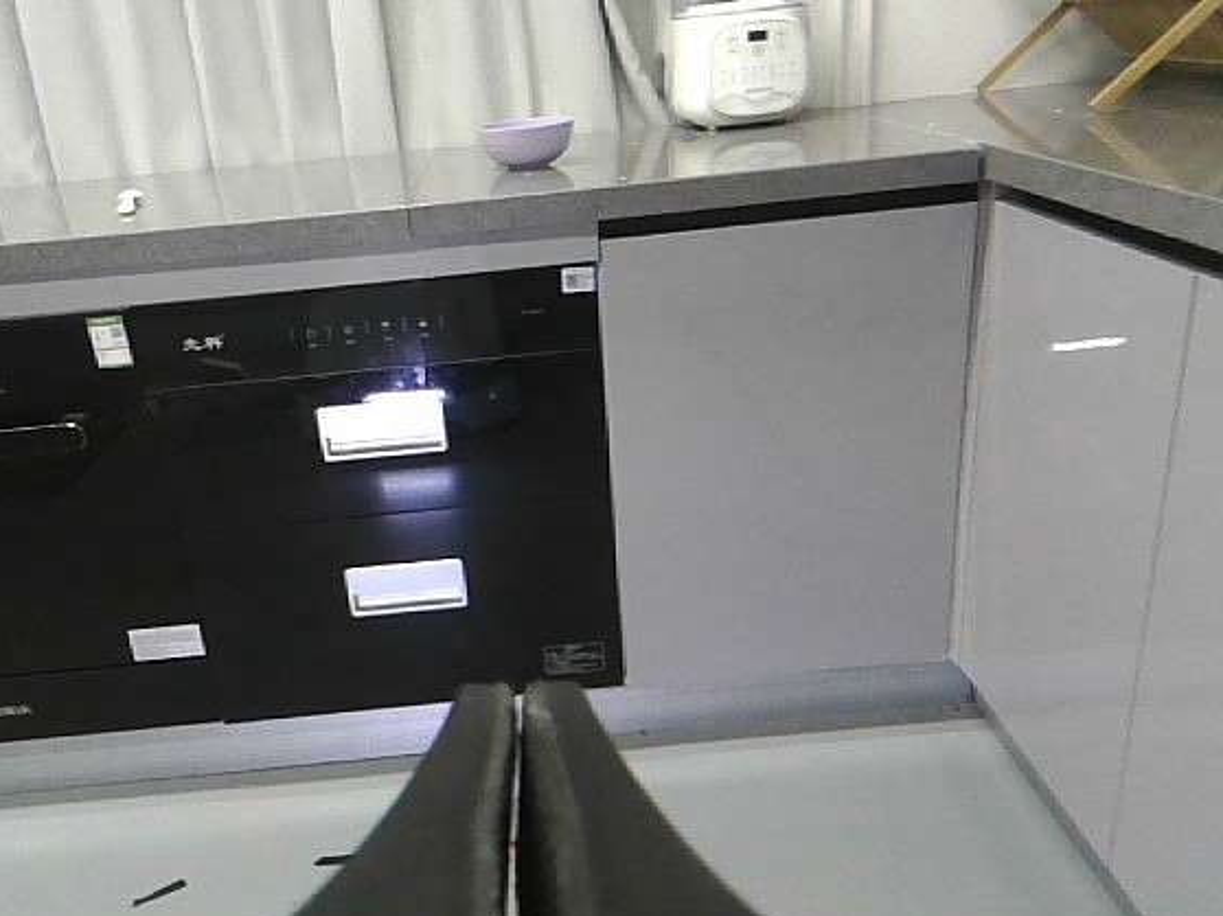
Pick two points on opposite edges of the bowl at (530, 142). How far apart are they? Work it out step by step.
Physical span ≈ 11.4 cm
Edge pixels: (483, 146), (569, 139)
Span in pixels = √((569 - 483)² + (146 - 139)²) = 86 px
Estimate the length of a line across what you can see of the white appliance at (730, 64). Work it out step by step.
Physical span ≈ 23.4 cm
Edge pixels: (665, 64), (807, 64)
Span in pixels = 807 - 665 = 142 px
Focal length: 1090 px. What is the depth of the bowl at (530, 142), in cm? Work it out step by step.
Depth = focal length × physical span / span in pixels = 1090 × 11.4 / 86 = 144.5 cm
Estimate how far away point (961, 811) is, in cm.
142.7
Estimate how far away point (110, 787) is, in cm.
172.0
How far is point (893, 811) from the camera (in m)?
1.442
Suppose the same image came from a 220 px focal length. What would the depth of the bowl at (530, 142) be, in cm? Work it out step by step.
Depth = focal length × physical span / span in pixels = 220 × 11.4 / 86 = 29.2 cm
